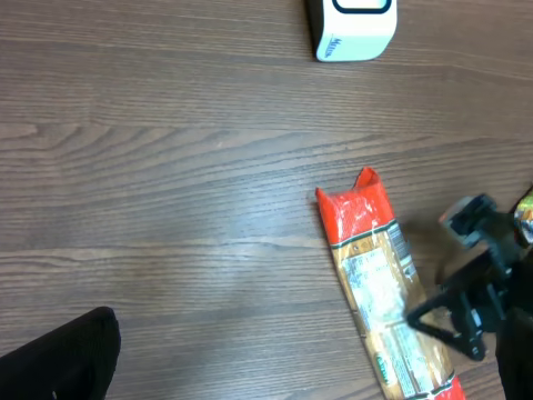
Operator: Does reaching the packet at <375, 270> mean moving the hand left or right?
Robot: Right.
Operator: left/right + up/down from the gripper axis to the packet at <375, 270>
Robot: Right by 8.1 cm, down by 17.3 cm.
